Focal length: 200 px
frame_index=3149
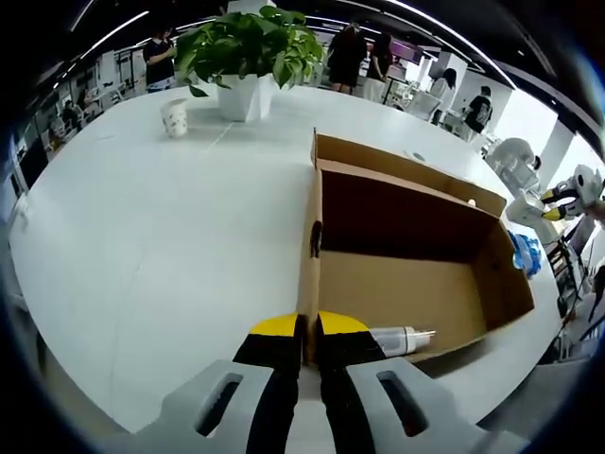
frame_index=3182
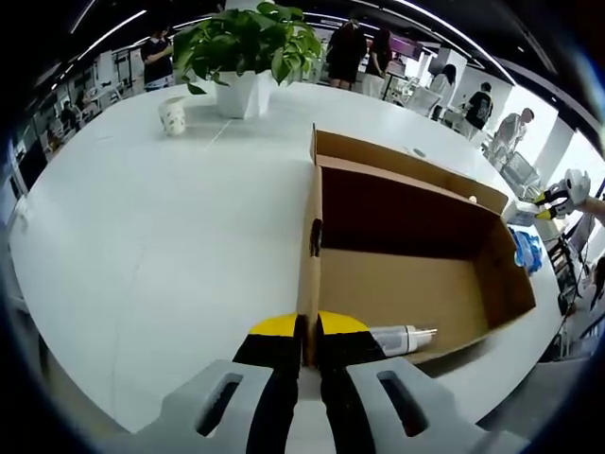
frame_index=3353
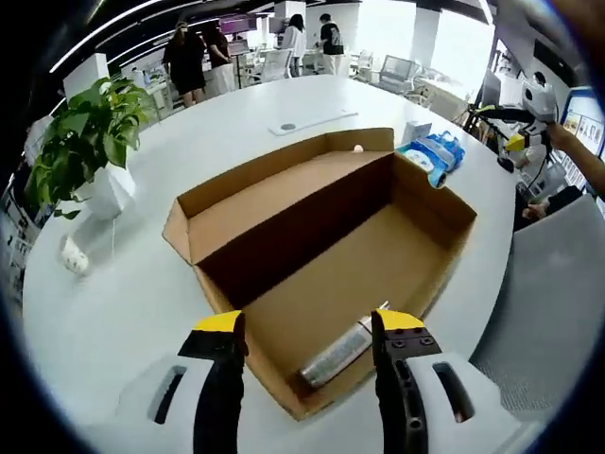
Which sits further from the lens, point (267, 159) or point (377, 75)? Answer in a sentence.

That would be point (377, 75).

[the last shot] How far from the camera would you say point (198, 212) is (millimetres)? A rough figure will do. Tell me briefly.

Depth: 276 mm.

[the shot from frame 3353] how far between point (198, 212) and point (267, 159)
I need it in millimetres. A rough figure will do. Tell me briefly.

Looks like 143 mm.

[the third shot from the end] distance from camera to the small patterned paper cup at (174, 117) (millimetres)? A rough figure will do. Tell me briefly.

About 318 mm.

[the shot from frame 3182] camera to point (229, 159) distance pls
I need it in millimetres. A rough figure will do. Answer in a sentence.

I'd say 312 mm.

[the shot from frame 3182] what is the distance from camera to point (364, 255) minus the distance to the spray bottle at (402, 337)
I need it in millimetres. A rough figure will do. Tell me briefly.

Roughly 73 mm farther from the camera.

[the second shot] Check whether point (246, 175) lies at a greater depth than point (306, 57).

no

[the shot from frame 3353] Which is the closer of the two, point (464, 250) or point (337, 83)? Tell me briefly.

Point (464, 250), it seems.

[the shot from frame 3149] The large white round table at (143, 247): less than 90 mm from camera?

no

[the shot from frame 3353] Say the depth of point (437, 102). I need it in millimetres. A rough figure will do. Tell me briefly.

Estimated at 1919 mm.

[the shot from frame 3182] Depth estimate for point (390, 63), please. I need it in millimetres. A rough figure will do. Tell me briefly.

Looks like 2194 mm.

